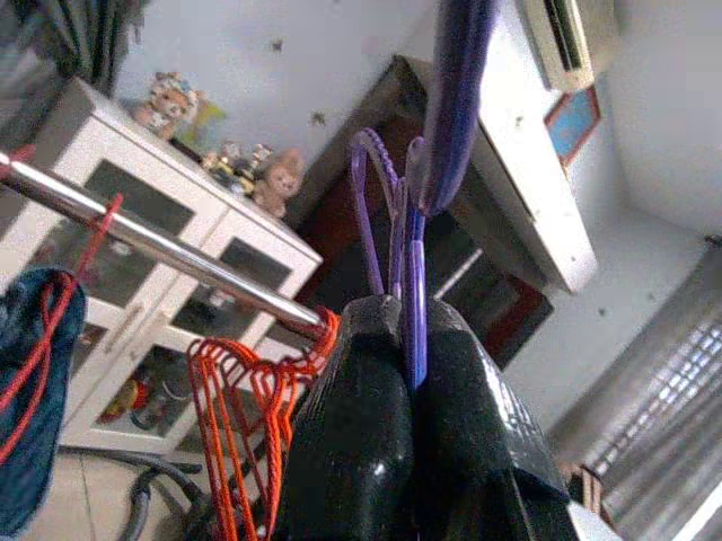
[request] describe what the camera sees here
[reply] A tilted view of a room with a black gripper by a purple hanger, orange hangers and a denim item near a metal rail, and a white glass-door cabinet with soft toys on top.
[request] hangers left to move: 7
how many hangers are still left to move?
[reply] 7 hangers
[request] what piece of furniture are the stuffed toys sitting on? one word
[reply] Cabinet
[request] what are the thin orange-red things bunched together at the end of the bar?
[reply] They're clothes hangers.
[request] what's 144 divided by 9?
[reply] 144 divided by 9 is 16.
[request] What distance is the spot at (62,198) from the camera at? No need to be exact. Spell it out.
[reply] Two hundred ninety-seven millimetres.
